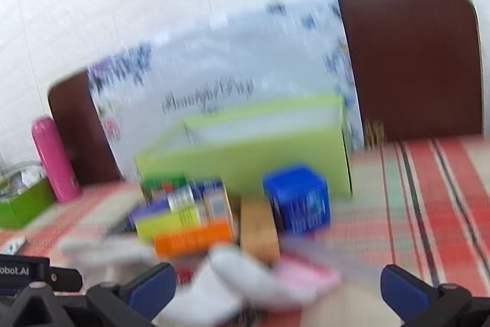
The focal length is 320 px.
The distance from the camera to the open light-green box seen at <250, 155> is 36.7 centimetres.
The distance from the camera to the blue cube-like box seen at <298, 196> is 30.7 centimetres.
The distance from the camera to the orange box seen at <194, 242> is 28.3 centimetres.
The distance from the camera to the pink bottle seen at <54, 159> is 57.1 centimetres.
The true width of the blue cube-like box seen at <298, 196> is 5.9 centimetres.
